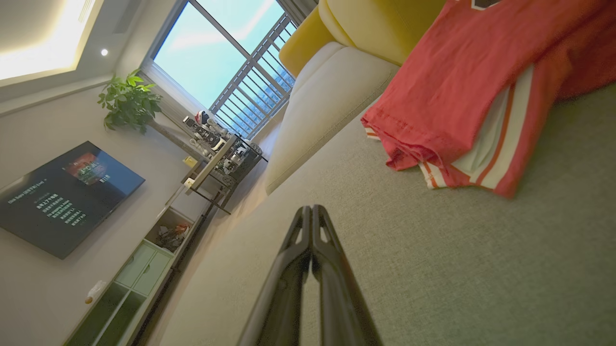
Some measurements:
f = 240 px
Query: Depth of the surface at (167, 266) from the viewer in m?
Result: 2.20 m
Query: Which is further off, the surface at (280, 18) or the surface at (105, 214)?
Result: The surface at (280, 18)
Query: does the surface at (151, 283) exceed 1.6 m in distance from the camera
Yes or no?
Result: Yes
Query: I need the actual distance from the surface at (280, 18) to the surface at (105, 214), not the on-screen one. [m]
Result: 3.29 m
Query: How far does the camera sit from the surface at (89, 85) in m?
Result: 3.02 m
Query: Which is the more distant of the surface at (557, 60) and the surface at (224, 293)?
Result: The surface at (224, 293)
Query: How long would a straight line from the surface at (557, 60) to the surface at (151, 283) be in m?
Result: 2.57 m
